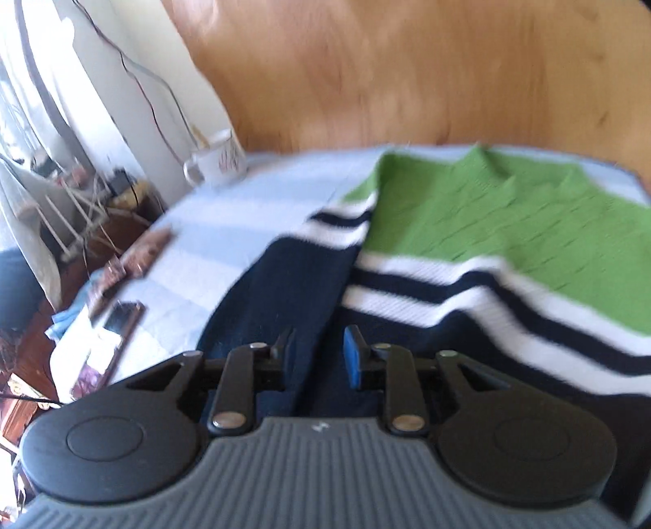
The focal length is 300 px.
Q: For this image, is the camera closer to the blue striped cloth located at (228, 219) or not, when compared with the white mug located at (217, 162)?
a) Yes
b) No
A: a
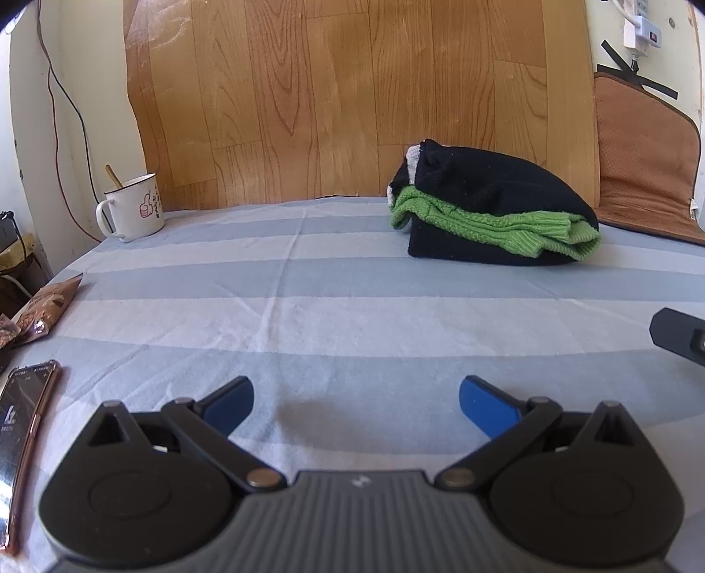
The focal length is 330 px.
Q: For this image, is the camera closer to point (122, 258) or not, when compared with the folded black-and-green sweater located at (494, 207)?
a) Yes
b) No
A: b
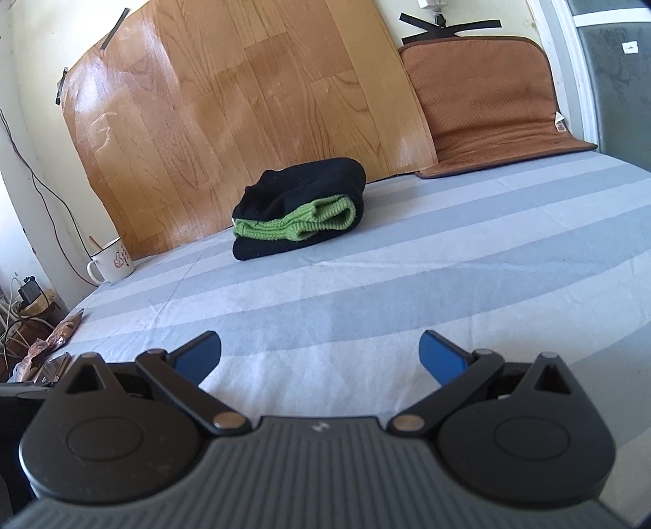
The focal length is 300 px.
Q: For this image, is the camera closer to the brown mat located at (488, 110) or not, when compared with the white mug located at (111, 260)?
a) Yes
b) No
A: a
